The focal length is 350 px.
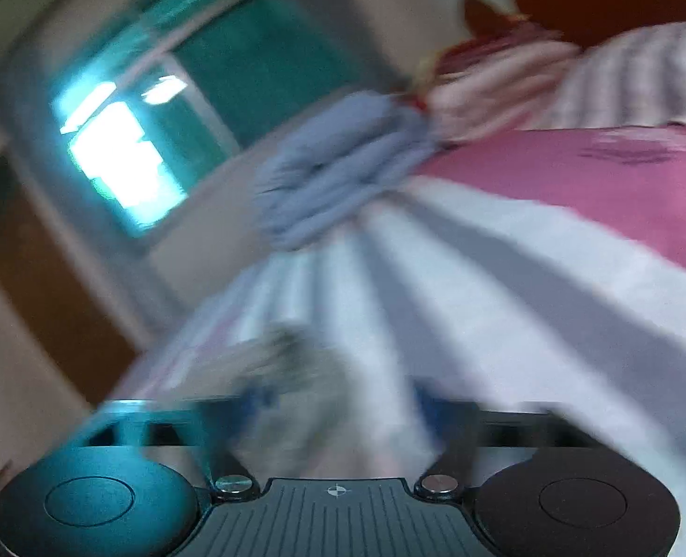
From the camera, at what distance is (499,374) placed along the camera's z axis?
18.9cm

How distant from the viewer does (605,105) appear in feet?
1.281

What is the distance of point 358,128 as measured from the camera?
0.832 metres

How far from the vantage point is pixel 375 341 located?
0.308 meters

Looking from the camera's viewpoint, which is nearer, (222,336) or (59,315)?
(222,336)

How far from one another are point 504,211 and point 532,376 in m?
0.246

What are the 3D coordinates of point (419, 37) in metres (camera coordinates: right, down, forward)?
(0.428, -1.350, 1.589)

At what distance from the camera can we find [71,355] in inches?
74.47

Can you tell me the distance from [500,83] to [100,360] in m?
2.569

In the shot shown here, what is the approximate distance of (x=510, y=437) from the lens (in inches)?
2.85

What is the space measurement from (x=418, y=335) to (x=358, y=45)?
5.721 ft

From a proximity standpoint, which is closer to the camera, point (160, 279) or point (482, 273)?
point (482, 273)

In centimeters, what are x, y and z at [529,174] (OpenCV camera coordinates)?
(25.4, -14.6, 41.8)

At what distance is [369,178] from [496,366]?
754 mm

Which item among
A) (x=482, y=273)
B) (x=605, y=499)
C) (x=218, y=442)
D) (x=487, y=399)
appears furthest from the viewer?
(x=482, y=273)

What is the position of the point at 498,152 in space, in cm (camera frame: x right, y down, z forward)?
(29.2, -23.9, 58.6)

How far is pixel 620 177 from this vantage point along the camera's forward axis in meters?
0.271

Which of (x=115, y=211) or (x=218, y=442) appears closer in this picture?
(x=218, y=442)

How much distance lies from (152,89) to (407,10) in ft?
4.928

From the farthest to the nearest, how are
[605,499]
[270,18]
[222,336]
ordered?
[270,18] → [222,336] → [605,499]

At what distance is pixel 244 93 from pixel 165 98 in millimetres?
478

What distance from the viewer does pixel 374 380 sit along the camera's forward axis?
0.854 feet

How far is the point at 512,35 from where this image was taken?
2.433 feet
